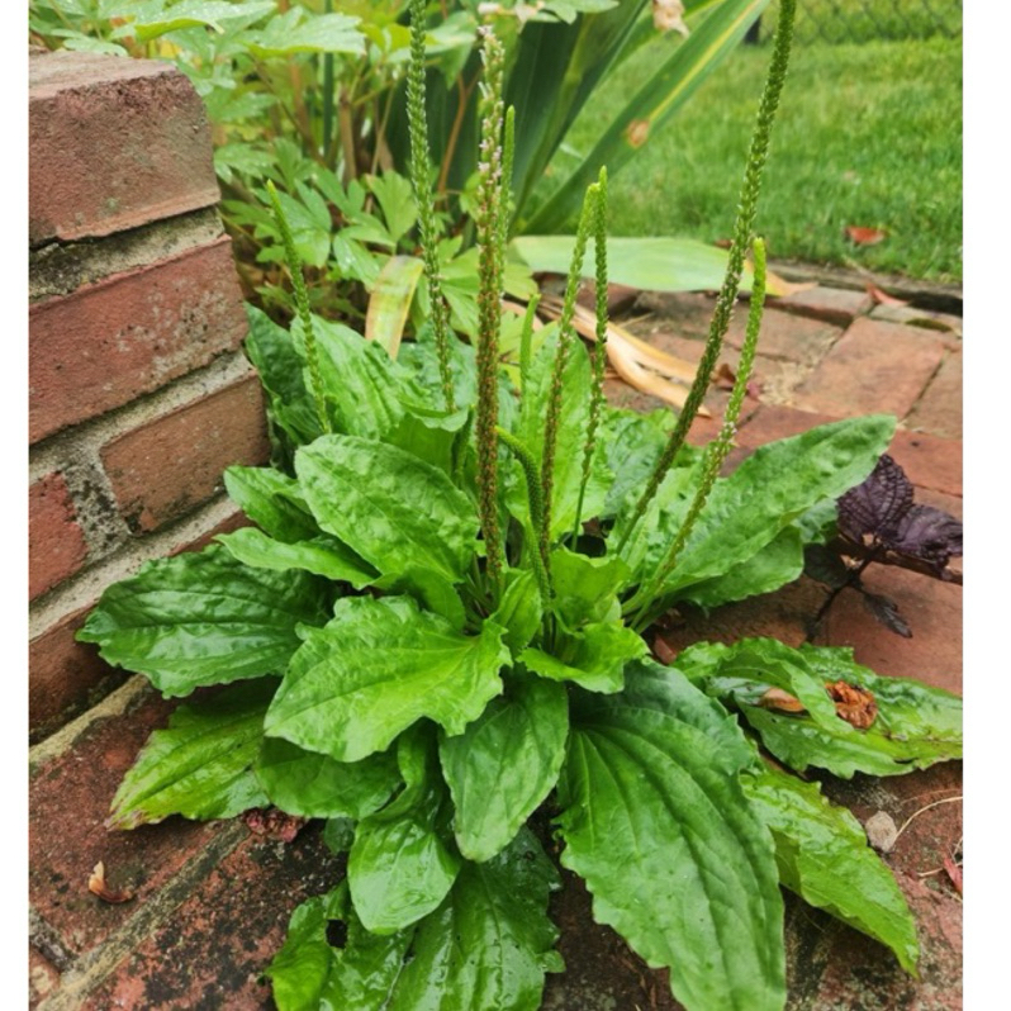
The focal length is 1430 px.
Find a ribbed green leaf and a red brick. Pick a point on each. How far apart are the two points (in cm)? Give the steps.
Ribbed green leaf: pixel (819, 730), depth ≈ 54.3 cm
Red brick: pixel (86, 831), depth ≈ 51.0 cm
Difference in the image plane ≈ 27.1 cm
Depth difference = 54.3 − 51.0 = 3.3 cm
Straight-line distance = √(difference in the image plane² + depth difference²) = √(27.1² + 3.3²) = 27.3 cm
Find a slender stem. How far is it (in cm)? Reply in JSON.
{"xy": [716, 444], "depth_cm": 49.4}
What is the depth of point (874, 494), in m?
0.603
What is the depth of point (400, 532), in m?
0.543
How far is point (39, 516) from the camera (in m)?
0.512
